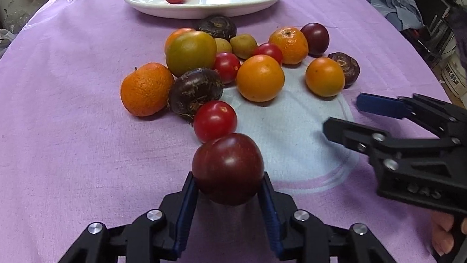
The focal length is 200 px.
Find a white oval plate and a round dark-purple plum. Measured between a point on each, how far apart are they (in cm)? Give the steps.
White oval plate: at (263, 2), depth ~ 20.3 cm
Round dark-purple plum: at (227, 168), depth ~ 9.6 cm
Difference in the image plane ~ 17.5 cm
Depth difference = 20.3 - 9.6 = 10.7 cm
Distance = sqrt(difference in the image plane**2 + depth difference**2) = sqrt(17.5**2 + 10.7**2) = 20.5 cm
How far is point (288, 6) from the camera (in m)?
0.28
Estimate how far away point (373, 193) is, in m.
0.13
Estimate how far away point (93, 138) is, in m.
0.14
